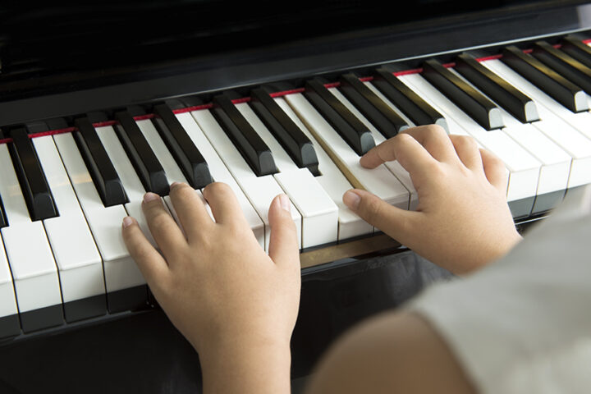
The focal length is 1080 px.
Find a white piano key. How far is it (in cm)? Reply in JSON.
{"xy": [70, 231], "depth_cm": 80.6}
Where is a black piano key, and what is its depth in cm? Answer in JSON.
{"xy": [31, 176], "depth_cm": 85.4}
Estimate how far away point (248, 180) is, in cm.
86.9
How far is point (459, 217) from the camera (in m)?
0.827
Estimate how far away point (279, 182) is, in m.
0.867
